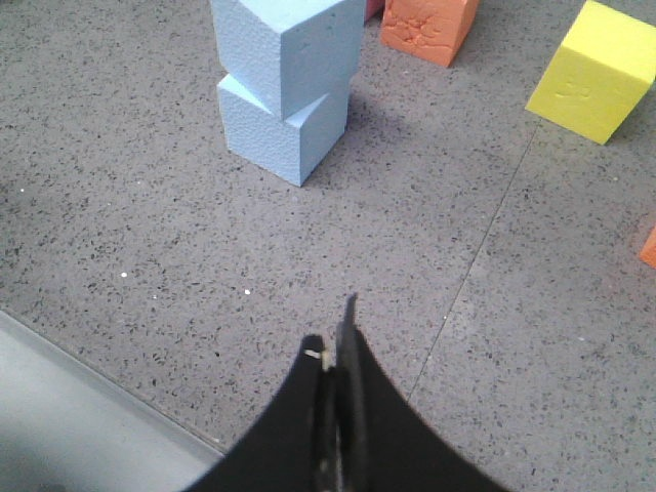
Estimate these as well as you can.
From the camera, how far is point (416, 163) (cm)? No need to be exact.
35cm
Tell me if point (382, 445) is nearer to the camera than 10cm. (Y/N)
Y
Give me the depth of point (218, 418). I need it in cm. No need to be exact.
26cm
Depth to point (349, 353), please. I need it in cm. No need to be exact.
10cm
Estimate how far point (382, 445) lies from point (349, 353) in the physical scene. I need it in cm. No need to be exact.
3cm
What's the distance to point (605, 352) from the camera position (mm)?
292mm
